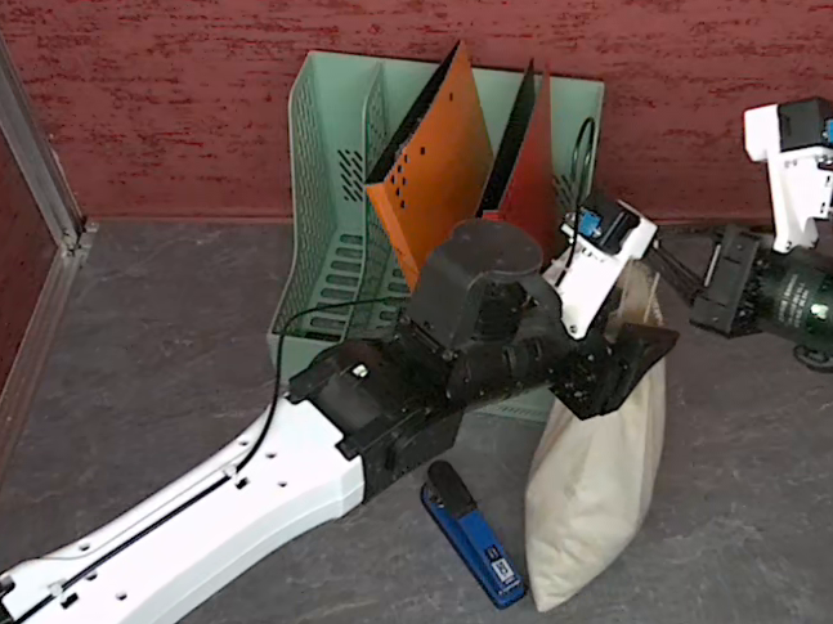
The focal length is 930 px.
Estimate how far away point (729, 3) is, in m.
1.014
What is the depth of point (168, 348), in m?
1.107
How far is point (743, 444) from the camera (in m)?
1.034
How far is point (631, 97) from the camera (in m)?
1.117
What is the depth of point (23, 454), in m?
1.024
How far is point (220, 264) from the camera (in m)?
1.205
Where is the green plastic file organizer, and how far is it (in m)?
(344, 113), 1.050 m
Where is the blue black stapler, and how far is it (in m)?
(469, 532), 0.913 m
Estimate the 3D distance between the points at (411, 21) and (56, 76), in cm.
42.9
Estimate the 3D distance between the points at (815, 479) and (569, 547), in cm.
32.8
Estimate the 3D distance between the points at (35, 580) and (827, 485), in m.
0.810
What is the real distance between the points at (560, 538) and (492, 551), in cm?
9.4
